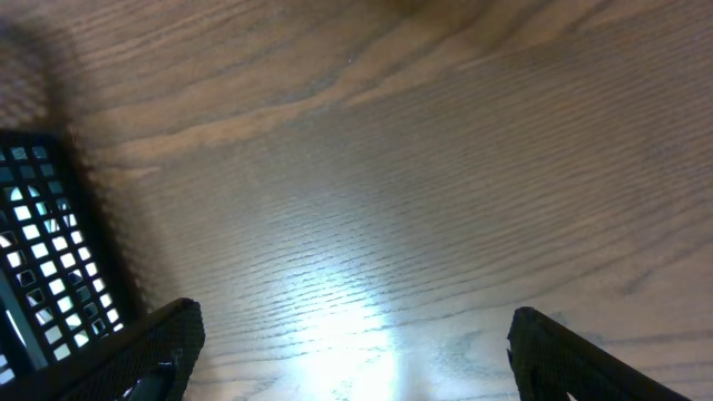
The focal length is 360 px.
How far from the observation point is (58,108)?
25.8 centimetres

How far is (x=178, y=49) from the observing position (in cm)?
24.3

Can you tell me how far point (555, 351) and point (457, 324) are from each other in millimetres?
200

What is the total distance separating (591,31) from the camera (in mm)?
220

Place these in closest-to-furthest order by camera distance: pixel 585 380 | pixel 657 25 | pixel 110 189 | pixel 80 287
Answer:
pixel 585 380
pixel 657 25
pixel 80 287
pixel 110 189

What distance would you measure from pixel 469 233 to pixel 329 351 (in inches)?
5.43

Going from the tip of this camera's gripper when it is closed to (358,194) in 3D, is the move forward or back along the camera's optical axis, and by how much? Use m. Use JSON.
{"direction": "forward", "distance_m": 0.156}

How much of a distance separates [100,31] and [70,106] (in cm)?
5.8

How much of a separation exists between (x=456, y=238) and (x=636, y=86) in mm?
146

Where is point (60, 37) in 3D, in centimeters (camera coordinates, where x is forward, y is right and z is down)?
(24.8, -20.3, -11.2)

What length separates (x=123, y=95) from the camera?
25.2 centimetres

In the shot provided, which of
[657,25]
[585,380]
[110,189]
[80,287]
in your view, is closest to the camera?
[585,380]

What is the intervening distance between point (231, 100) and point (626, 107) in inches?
10.11

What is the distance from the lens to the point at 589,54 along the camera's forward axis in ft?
0.728

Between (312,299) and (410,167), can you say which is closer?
(410,167)

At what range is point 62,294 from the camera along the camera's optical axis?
0.733ft

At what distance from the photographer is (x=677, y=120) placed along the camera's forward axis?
22.4 cm

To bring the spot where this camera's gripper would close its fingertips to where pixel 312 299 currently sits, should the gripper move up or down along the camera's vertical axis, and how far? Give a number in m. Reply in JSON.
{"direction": "down", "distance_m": 0.040}

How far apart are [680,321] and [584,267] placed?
0.252 feet

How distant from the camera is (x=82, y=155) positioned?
263 mm

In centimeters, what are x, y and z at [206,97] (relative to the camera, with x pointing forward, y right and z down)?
(24.7, -10.1, -7.0)

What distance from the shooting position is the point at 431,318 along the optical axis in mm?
263

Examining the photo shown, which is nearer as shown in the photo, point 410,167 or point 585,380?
point 585,380

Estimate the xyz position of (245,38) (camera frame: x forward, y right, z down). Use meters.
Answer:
(0.238, -0.071, -0.106)

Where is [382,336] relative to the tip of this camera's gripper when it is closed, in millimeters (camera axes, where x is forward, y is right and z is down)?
(175, 22, 68)

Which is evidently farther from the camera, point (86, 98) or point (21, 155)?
point (86, 98)

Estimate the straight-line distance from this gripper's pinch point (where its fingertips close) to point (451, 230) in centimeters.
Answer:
17.0
